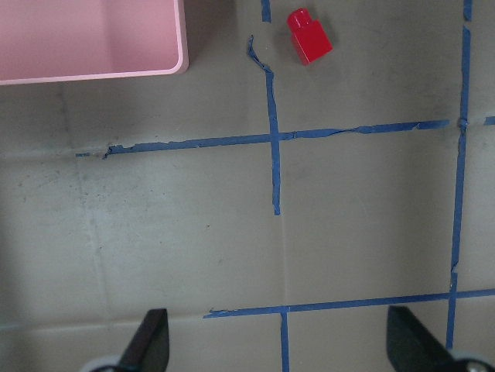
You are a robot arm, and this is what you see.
The distance separating the red brick from the fingertips is 32.7 cm.
